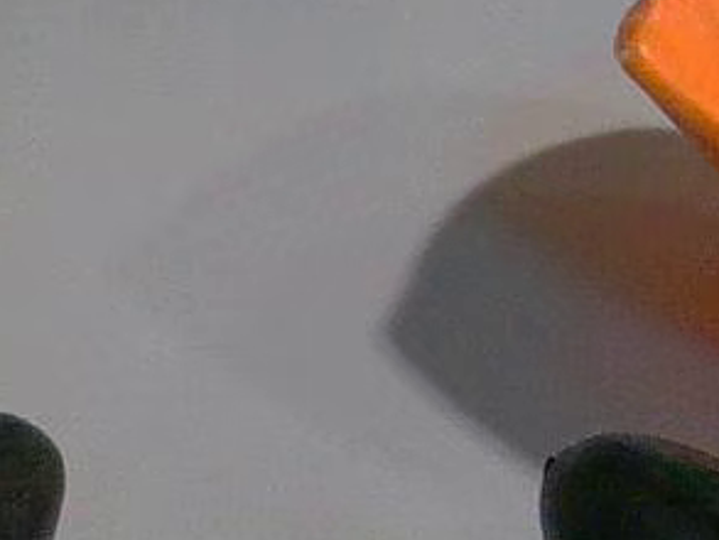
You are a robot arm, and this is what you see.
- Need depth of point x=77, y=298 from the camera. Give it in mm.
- 228 millimetres
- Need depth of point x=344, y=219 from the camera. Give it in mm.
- 268 millimetres
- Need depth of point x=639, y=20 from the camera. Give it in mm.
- 249 millimetres
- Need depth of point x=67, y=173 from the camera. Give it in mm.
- 278 millimetres
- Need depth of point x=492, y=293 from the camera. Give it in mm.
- 245 millimetres
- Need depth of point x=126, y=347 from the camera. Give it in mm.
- 215 millimetres
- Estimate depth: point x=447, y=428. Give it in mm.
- 203 millimetres
